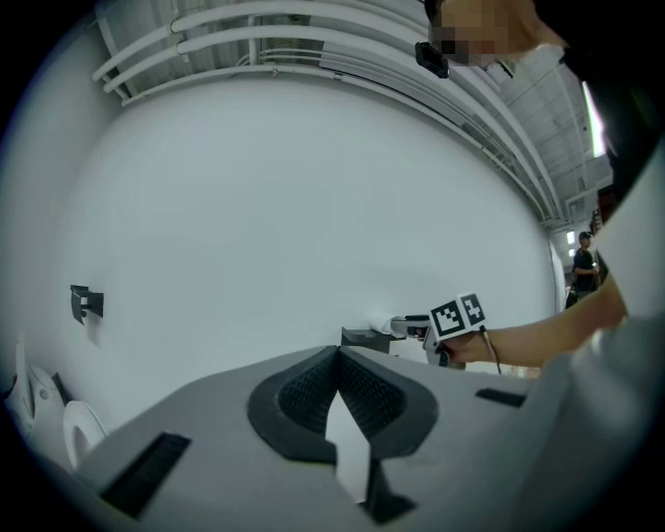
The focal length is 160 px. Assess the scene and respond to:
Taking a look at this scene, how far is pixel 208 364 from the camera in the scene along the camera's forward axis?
33.5 cm

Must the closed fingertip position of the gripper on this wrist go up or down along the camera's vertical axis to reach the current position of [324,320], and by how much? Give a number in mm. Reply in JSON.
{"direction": "down", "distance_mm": 105}

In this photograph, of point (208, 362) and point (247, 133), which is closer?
point (208, 362)

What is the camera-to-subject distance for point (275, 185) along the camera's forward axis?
479 millimetres

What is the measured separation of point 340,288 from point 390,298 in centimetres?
17.5

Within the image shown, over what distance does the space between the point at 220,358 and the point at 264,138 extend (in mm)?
803

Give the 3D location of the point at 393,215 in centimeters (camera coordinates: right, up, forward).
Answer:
(23.0, 19.1, 56.1)

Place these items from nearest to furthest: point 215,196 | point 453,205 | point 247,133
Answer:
point 215,196 → point 247,133 → point 453,205

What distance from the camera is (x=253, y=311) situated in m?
0.397

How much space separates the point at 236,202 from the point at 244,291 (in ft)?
0.946

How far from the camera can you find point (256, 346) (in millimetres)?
380

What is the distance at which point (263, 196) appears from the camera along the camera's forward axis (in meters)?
0.462

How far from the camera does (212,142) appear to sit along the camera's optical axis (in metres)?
0.456

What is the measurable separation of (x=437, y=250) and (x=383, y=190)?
336 millimetres

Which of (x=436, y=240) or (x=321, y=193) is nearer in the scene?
(x=321, y=193)

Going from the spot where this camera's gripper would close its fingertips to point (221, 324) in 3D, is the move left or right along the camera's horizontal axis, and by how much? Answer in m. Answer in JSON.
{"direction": "left", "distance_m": 0.318}

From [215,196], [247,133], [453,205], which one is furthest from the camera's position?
[453,205]

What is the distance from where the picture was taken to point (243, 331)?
0.380m

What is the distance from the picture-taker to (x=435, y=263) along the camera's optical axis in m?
0.571

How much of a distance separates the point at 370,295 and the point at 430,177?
70.7 centimetres

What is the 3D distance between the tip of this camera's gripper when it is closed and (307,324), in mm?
343

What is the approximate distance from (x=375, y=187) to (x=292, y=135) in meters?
0.416

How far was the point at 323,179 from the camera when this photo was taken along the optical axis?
1.716 feet

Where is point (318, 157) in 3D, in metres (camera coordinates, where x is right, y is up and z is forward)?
(-0.057, 0.423, 0.539)

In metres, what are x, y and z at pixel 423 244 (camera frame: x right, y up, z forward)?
(0.360, 0.084, 0.571)

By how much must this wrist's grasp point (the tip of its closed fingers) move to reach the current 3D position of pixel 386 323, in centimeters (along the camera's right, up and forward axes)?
(13.2, -10.1, 27.9)

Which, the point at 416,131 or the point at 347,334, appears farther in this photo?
the point at 416,131
